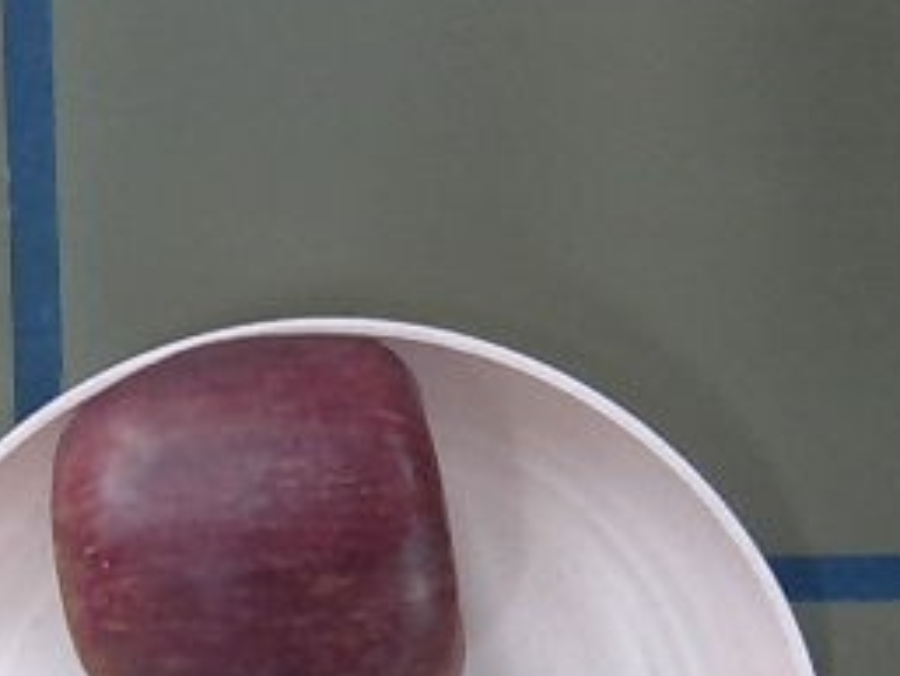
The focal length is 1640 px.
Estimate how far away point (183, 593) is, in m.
0.26
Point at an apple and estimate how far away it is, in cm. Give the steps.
Pixel: (250, 506)
Edges: (56, 575), (445, 523)
Size in pixels = √((445 − 56)² + (575 − 523)²) = 392 px
Actual size ≈ 6.4 cm
Distance = focal length × actual size / size in pixels = 1640 × 6.4 / 392 = 26.8 cm
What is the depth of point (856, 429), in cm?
34.0
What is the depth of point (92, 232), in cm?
33.1
